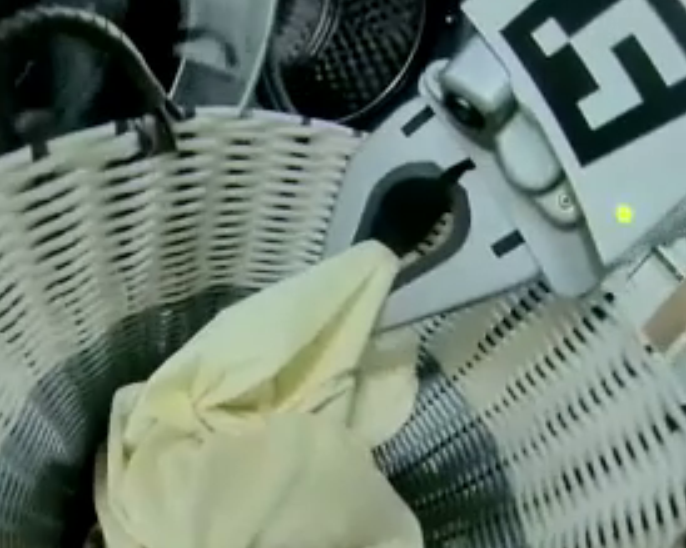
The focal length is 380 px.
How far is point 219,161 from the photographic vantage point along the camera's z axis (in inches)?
9.01

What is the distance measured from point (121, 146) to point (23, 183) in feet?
0.171

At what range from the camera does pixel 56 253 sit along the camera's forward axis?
0.153 metres

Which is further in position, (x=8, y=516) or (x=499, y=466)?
(x=499, y=466)

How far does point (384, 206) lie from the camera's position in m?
0.204

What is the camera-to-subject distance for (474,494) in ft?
0.967

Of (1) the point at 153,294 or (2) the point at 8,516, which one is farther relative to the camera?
(1) the point at 153,294

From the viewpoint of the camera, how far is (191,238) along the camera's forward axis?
245mm

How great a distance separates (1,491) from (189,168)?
8.71 inches

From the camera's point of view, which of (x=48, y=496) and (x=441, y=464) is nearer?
(x=48, y=496)

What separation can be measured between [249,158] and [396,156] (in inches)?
4.09

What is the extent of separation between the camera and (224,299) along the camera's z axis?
30.3cm

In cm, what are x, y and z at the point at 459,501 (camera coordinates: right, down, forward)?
(11.3, 18.4, 30.2)

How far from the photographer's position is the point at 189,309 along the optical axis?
283 millimetres

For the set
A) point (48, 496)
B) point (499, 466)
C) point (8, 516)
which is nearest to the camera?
point (8, 516)

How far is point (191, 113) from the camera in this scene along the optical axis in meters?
0.197

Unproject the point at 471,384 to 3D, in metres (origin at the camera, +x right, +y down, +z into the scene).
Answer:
(0.110, 0.085, 0.321)

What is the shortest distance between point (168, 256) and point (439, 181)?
166 mm

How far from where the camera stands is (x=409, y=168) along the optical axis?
183mm

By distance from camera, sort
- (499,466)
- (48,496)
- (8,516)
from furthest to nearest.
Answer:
(499,466) > (48,496) > (8,516)

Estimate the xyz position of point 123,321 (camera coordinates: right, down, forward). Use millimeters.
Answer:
(-146, 27, 228)

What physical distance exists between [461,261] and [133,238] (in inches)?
6.74

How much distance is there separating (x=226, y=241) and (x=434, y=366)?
0.681 ft
